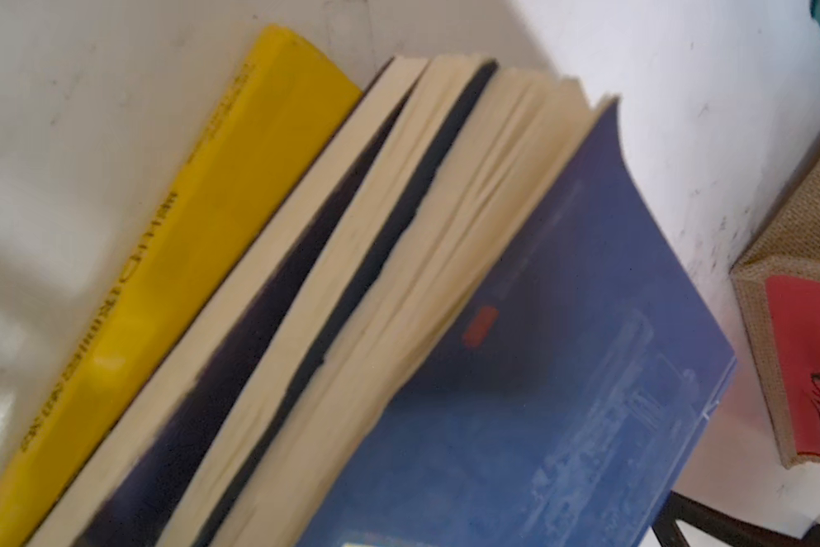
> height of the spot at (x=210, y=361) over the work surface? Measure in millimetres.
~28mm
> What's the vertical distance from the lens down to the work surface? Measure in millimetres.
~124mm
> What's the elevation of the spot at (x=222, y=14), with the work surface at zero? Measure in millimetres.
~0mm
